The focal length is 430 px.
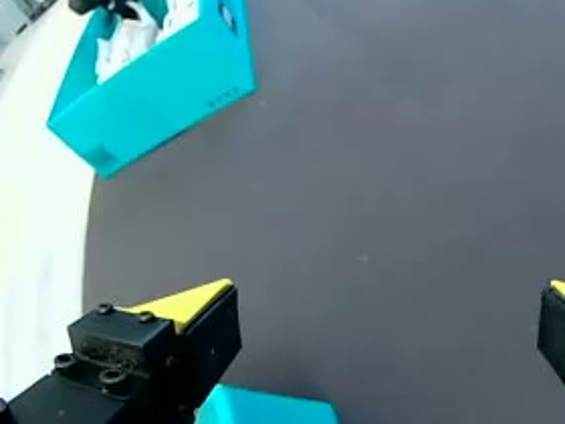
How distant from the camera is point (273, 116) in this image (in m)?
0.531

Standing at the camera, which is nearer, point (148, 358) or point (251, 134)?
point (148, 358)

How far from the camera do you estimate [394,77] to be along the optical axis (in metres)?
0.462

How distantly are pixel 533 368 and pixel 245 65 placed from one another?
50.1 centimetres

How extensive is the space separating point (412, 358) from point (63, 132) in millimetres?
544

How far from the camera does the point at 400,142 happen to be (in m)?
0.416

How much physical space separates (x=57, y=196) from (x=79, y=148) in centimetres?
215.3

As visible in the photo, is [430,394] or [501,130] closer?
[430,394]

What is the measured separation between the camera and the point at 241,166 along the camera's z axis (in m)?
0.516

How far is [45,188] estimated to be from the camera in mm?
2599

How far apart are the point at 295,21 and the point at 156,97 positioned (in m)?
0.246

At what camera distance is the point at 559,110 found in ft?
1.108

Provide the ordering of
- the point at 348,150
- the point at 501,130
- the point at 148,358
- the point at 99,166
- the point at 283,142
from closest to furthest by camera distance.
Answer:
the point at 148,358
the point at 501,130
the point at 348,150
the point at 283,142
the point at 99,166

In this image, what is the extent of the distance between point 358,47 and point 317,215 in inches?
9.42

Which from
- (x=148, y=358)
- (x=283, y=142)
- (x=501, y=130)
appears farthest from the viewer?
(x=283, y=142)

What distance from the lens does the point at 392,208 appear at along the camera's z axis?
38.8cm

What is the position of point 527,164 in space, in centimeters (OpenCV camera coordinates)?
(21.7, -3.7, 33.5)

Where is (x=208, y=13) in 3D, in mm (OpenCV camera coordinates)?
(-104, -243, 497)

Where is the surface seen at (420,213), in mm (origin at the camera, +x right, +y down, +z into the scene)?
(124, 3, 372)

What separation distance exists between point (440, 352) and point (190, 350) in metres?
0.269

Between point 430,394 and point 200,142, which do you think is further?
point 200,142

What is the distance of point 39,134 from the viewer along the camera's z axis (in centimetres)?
313.6

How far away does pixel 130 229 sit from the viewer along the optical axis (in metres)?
0.570
